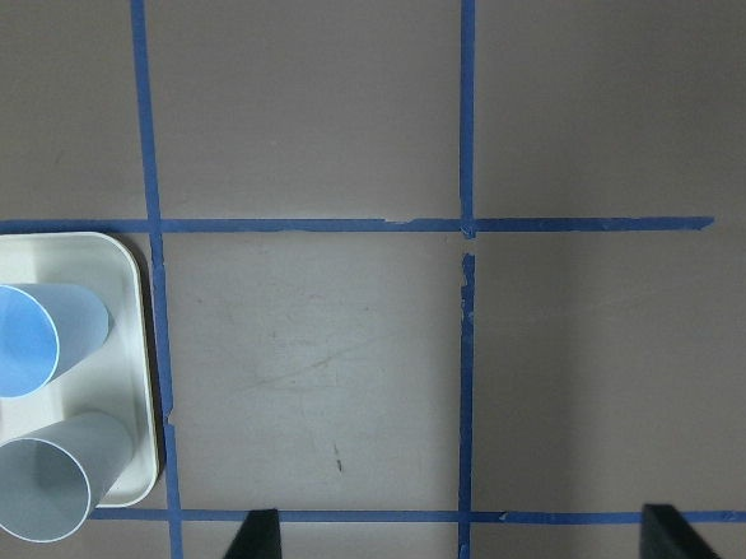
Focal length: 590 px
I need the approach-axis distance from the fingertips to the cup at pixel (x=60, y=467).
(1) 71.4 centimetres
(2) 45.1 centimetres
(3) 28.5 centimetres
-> (3) 28.5 centimetres
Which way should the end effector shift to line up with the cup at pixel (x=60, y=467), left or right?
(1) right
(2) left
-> (2) left
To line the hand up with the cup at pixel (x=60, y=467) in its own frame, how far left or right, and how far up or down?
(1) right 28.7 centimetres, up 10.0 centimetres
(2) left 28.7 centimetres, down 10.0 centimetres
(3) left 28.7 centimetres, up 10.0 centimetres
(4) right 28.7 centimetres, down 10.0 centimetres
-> (2) left 28.7 centimetres, down 10.0 centimetres
